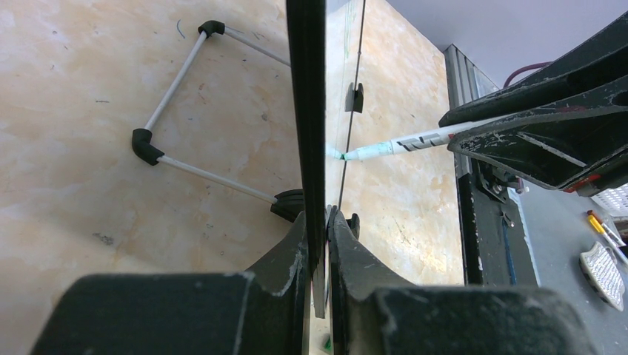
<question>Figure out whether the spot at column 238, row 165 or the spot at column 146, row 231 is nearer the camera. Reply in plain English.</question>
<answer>That would be the spot at column 146, row 231.</answer>
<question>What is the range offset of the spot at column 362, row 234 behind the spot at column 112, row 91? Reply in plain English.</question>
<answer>The spot at column 362, row 234 sits 7.3 centimeters further back.</answer>
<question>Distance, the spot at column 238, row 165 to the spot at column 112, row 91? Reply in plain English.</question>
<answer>approx 9.5 centimeters</answer>
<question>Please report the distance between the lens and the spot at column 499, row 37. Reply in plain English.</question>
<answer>About 67.8 centimeters from the camera.</answer>
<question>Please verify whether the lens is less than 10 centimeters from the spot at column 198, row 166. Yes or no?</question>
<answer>No.</answer>
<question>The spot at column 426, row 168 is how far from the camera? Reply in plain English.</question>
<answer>I'd estimate 39.8 centimeters.</answer>
